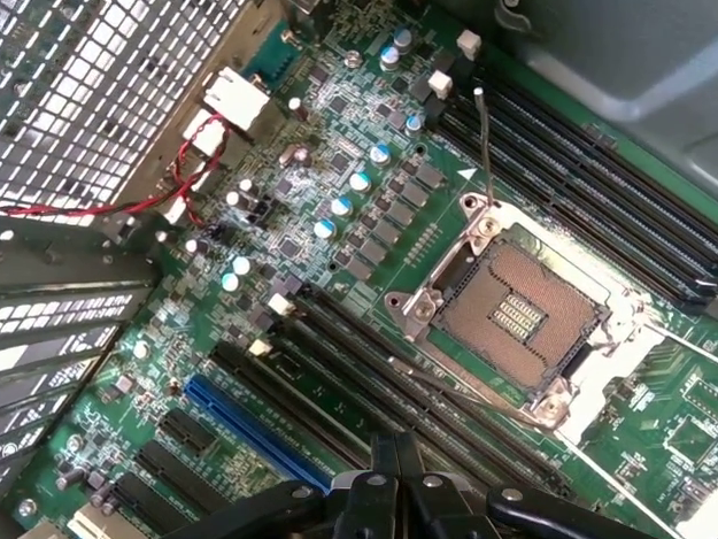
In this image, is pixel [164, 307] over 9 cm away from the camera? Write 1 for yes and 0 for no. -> 1
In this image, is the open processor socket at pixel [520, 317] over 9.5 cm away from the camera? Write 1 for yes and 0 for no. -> 1
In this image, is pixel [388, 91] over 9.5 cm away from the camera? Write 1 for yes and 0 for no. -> 1
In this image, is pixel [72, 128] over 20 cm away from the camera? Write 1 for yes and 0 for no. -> 0
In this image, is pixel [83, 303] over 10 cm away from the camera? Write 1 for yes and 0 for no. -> 1
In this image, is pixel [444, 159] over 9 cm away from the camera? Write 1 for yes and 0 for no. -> 1
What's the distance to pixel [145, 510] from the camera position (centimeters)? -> 20.7
